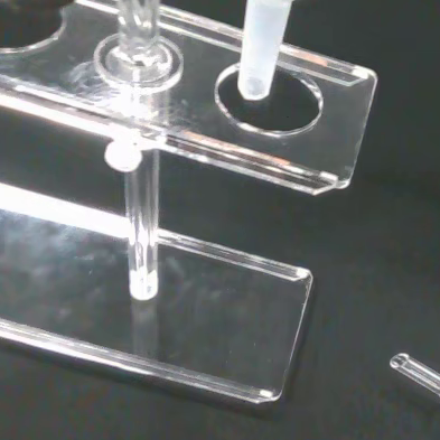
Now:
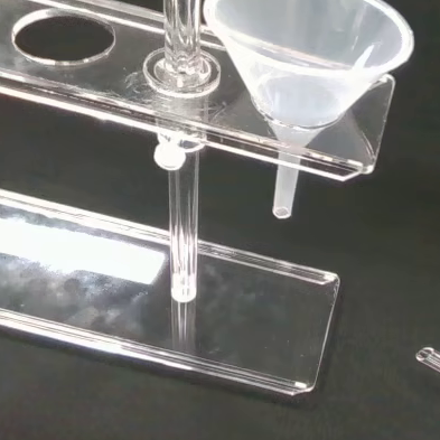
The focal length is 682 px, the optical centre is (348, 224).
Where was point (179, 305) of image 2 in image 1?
[138, 303]
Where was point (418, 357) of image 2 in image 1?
[392, 364]
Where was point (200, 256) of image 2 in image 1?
[162, 250]
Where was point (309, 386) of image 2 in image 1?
[275, 395]
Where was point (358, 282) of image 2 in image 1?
[332, 280]
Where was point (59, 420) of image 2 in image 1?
[4, 429]
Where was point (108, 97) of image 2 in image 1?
[52, 93]
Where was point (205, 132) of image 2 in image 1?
[162, 136]
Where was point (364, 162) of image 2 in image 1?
[339, 176]
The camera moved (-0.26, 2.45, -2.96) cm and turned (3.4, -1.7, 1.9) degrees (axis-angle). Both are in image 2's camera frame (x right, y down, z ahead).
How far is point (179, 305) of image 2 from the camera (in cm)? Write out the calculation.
Same point in image 1: (138, 303)
Lens distortion: small
Corrected for the turn = (138, 303) rotated by (-3.4, 1.7, -1.9) degrees = (162, 350)
Parallax in y = 350 − 305 = 45 px
Pixels from centre = 350 − 224 = 126 px
Depth = (focal length × move down − pixels from centre × move ahead) ÷ parallax = (682 × 2.45 − 126 × (-2.96)) ÷ 45 = (1670.9 − (-372.96)) ÷ 45 = 2043.86 ÷ 45 = 45.4 cm
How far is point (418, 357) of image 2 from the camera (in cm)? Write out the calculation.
Same point in image 1: (392, 364)
Lens distortion: small
Corrected for the turn = (392, 364) rotated by (-3.4, 1.7, -1.9) degrees = (419, 405)
Parallax in y = 405 − 357 = 48 px
Pixels from centre = 405 − 224 = 181 px
Depth = (focal length × move down − pixels from centre × move ahead) ÷ parallax = (682 × 2.45 − 181 × (-2.96)) ÷ 48 = (1670.9 − (-535.76)) ÷ 48 = 2206.66 ÷ 48 = 46.0 cm
